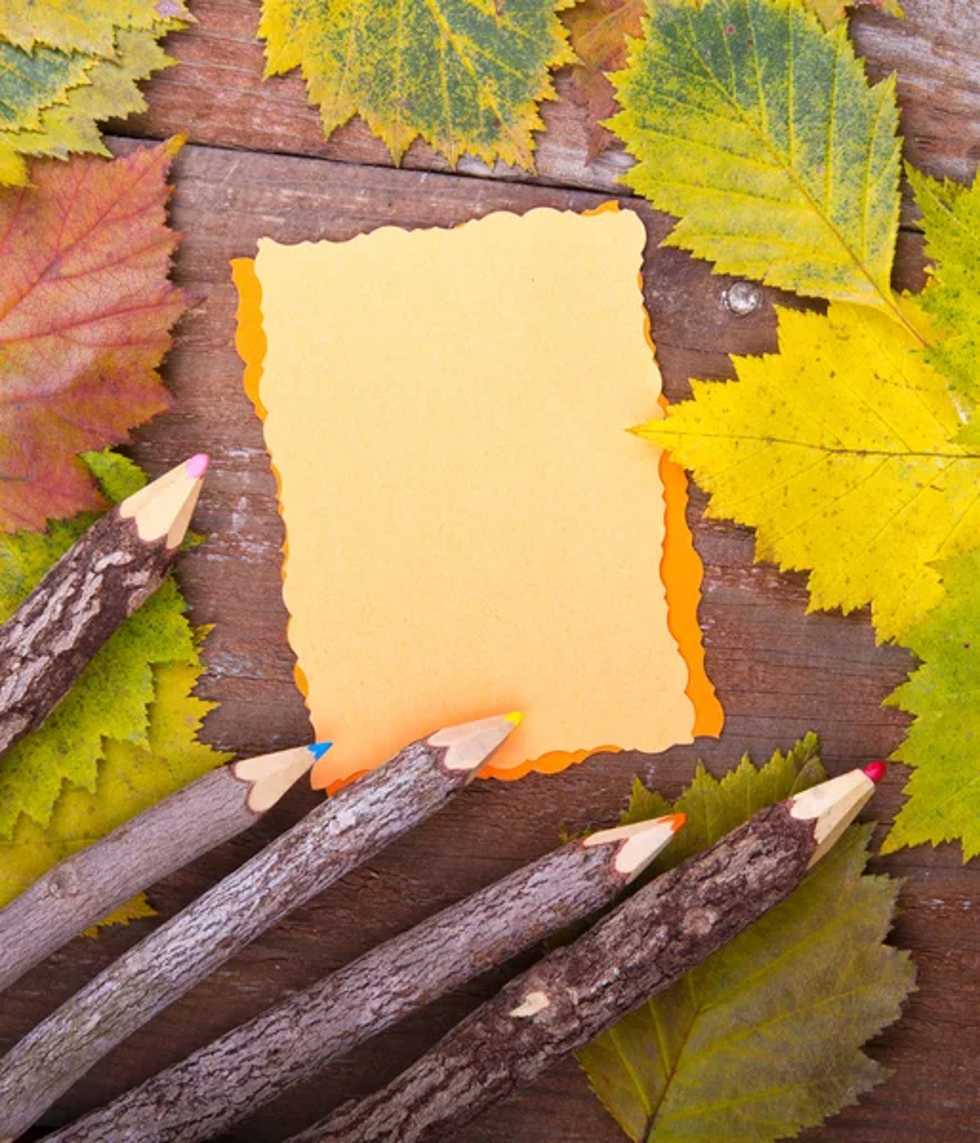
<question>what is distance of the orange paper note at pixel <475, 490> to the camera
(1) 67.3 cm
(2) 112.1 cm
(3) 40.4 cm
(4) 24.2 cm</question>
<answer>3</answer>
<question>What's the range from the camera to pixel <958, 970>?
(1) 40.8 cm
(2) 19.9 cm</question>
<answer>1</answer>
<question>Could you estimate how far pixel <445, 256> is from the camera?
(1) 40.2 cm
(2) 21.4 cm</question>
<answer>1</answer>
